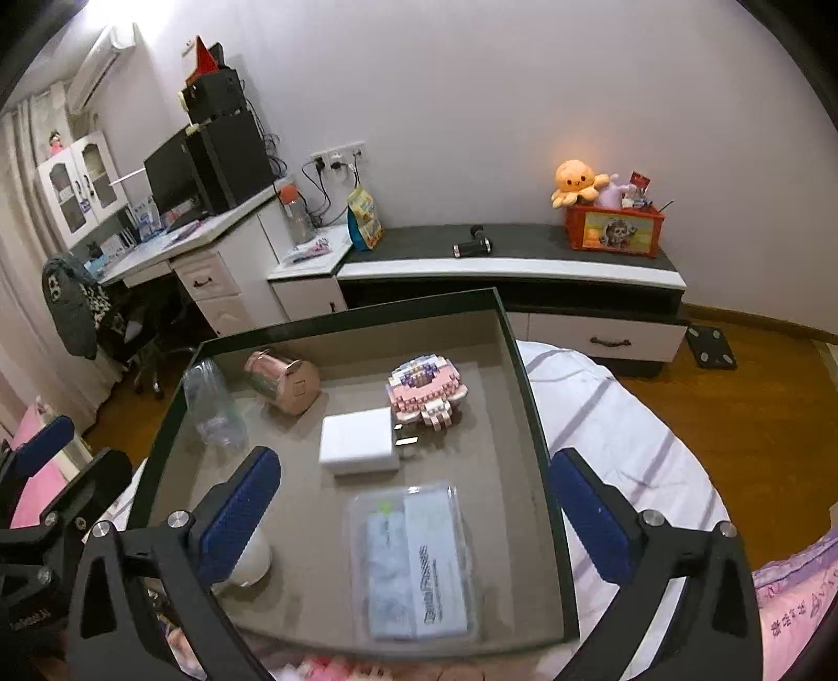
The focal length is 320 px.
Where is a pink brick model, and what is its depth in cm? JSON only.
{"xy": [425, 388], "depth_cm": 21.9}
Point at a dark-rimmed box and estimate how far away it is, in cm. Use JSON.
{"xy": [524, 391], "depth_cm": 17.6}
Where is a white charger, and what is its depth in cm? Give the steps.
Pixel: (359, 440)
Opposite edges: (353, 412), (361, 473)
Apparent size = √((361 - 353)² + (473 - 412)²) = 62 px
Real size ≈ 4.2 cm
Depth = focal length × real size / apparent size = 320 × 4.2 / 62 = 21.7 cm
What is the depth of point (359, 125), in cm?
96.7
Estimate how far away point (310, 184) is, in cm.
117.6
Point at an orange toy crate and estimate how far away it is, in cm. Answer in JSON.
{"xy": [613, 226], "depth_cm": 81.9}
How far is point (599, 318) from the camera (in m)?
0.888
